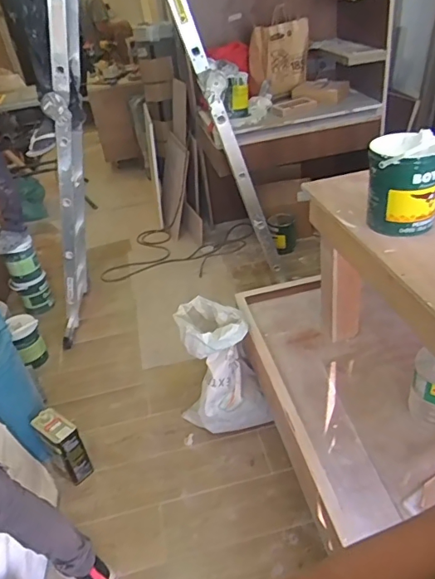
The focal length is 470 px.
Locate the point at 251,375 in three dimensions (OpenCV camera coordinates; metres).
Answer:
(0.130, 0.331, 1.804)

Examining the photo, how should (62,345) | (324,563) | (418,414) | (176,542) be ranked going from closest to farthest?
(324,563) → (418,414) → (176,542) → (62,345)

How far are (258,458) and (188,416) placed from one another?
35.3 centimetres

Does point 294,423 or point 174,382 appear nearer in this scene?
point 294,423

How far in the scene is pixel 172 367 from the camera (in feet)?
6.819

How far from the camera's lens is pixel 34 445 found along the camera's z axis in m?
1.681

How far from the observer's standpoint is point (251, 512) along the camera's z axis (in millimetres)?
1504

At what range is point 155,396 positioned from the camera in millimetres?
2035

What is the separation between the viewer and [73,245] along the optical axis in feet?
7.387

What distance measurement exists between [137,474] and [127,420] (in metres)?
0.273

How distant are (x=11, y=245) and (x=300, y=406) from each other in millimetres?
1723

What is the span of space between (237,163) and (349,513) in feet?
4.855

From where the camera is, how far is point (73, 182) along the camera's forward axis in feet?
6.681

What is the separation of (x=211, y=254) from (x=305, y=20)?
4.454ft

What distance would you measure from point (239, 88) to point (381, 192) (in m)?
1.468

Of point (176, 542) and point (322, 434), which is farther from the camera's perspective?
point (176, 542)

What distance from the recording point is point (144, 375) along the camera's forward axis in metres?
2.080

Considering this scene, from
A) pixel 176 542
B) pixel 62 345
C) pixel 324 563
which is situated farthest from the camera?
pixel 62 345

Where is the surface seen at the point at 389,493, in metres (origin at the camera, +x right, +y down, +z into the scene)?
(0.428, 0.508, 1.153)

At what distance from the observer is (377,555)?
384 millimetres

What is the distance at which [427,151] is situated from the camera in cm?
101.4

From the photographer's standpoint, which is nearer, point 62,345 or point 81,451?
point 81,451

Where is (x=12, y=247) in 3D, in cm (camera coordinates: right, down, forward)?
(-102.9, -21.0, 239.4)
